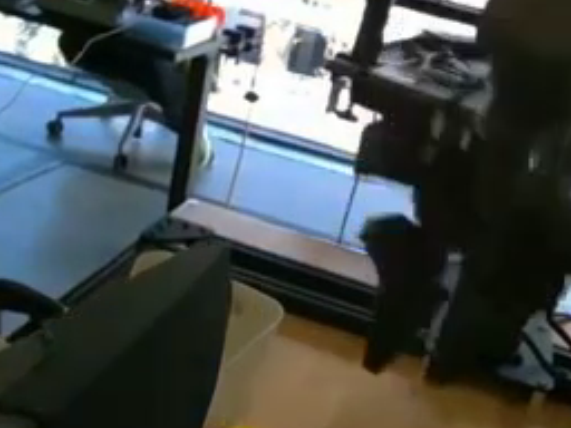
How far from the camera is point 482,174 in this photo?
14.92 inches

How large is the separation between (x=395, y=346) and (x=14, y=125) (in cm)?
325.4

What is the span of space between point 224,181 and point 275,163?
37.4cm

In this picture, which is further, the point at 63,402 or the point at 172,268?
the point at 172,268

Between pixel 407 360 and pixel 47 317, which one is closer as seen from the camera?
pixel 47 317

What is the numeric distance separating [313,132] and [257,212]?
2.679ft

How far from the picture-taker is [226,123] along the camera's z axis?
3.604 m

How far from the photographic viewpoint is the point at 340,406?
0.640 metres

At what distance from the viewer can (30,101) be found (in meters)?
3.679

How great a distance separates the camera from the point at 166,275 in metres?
0.096

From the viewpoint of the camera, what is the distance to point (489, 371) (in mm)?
698

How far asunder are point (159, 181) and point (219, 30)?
98.6cm

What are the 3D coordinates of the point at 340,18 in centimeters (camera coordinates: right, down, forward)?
(26.1, -92.4, 335.1)

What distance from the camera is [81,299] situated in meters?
0.642

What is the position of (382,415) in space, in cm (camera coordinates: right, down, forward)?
(8.6, 17.5, 63.6)

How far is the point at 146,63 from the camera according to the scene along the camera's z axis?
7.676 feet

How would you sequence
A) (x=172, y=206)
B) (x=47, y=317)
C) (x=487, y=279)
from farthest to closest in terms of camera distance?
(x=172, y=206) → (x=47, y=317) → (x=487, y=279)

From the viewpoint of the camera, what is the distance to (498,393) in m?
0.694

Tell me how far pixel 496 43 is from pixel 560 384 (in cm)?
43.9

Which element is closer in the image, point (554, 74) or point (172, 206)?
point (554, 74)

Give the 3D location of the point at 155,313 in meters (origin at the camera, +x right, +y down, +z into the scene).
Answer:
(-0.014, 0.011, 0.084)

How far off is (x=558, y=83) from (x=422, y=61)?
959mm

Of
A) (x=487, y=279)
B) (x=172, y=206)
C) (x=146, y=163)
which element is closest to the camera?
(x=487, y=279)
